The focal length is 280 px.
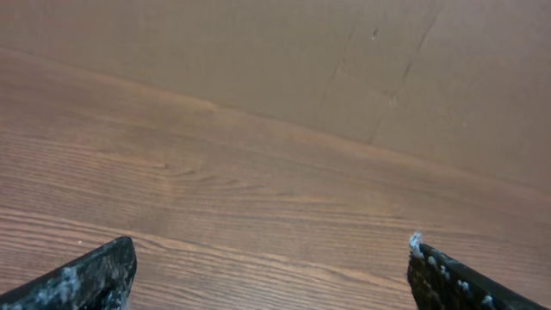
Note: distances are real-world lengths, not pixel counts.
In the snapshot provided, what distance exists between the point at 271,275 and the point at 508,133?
27.63 inches

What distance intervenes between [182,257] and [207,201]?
0.281 feet

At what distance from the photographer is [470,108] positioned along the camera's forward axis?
2.071ft

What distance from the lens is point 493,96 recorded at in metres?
0.617

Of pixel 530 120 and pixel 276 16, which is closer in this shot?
pixel 276 16

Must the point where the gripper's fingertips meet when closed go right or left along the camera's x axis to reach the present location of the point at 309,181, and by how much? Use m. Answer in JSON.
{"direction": "right", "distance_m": 0.055}

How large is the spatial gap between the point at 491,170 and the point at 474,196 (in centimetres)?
19.8

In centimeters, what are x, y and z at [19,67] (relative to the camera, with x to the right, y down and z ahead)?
(-45.5, -15.6, 49.1)

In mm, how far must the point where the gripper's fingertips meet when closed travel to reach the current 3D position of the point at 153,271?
204

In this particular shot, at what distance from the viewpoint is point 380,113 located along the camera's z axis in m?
0.631

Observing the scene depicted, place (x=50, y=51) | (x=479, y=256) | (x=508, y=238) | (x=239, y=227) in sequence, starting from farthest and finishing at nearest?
(x=50, y=51), (x=508, y=238), (x=479, y=256), (x=239, y=227)

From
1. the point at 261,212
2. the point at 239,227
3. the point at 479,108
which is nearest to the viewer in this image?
the point at 239,227

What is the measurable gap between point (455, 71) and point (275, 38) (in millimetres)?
385

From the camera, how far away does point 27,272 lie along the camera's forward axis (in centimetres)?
22.2

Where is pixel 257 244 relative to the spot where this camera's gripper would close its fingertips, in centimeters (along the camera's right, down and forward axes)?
(-2.0, 6.7, 21.8)

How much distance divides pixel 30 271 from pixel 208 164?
9.01 inches

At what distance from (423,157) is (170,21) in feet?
2.105

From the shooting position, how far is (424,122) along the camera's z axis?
2.123 ft

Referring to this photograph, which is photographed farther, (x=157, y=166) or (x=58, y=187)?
(x=157, y=166)

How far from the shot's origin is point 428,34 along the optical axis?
1.806 ft

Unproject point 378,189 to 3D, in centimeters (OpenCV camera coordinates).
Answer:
(18.0, 6.1, 49.3)

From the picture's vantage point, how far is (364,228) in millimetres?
391

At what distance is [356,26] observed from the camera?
0.540 meters

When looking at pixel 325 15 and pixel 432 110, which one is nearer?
pixel 325 15

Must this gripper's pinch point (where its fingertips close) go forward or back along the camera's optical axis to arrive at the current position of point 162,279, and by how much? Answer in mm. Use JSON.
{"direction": "forward", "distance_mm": 153}

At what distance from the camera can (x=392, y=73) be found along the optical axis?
0.587 metres

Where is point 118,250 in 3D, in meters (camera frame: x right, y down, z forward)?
(-0.048, 0.029, 0.085)
